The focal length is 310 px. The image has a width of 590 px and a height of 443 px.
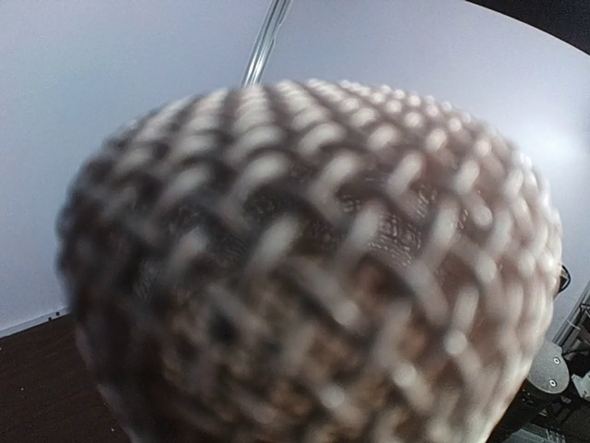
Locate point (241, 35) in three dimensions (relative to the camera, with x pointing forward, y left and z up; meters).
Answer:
(0.704, 0.162, 0.517)

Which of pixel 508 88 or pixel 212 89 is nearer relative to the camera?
pixel 508 88

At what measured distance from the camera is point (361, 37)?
2.198ft

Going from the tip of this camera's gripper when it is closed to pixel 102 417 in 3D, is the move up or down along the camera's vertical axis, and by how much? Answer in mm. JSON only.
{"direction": "down", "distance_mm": 249}

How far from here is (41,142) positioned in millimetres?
392

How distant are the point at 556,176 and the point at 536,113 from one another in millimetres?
146

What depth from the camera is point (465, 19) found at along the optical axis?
55.2cm

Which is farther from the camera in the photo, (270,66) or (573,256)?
(270,66)

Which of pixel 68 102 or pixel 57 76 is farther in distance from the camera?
pixel 68 102

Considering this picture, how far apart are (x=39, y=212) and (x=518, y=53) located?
1056 millimetres

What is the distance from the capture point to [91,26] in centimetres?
37.2

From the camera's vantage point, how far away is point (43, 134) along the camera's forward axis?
1.276ft

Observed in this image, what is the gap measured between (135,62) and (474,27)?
751 mm

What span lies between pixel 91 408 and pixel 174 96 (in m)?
0.650

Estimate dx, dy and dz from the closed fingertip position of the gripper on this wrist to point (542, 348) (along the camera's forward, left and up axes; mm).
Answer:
(86, -184, -38)

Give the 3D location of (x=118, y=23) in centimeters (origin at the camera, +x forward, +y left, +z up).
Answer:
(41.4, 33.9, 37.9)

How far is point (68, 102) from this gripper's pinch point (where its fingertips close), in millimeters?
590

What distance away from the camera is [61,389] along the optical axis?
0.369 meters

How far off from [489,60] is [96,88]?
2.707ft

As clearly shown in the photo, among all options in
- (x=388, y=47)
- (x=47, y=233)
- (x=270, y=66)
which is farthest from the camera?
(x=270, y=66)

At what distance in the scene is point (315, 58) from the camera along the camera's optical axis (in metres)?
0.732

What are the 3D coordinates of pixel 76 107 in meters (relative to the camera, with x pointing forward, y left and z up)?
(0.428, 0.408, 0.221)

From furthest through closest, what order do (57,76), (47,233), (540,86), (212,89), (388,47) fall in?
(212,89), (388,47), (540,86), (47,233), (57,76)

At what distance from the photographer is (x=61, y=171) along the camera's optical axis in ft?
1.478

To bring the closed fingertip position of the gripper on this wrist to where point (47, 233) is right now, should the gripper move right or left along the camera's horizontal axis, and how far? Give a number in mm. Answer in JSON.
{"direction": "left", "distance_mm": 499}

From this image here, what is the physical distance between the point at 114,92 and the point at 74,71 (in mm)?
102

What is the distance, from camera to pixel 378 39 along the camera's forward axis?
2.145ft
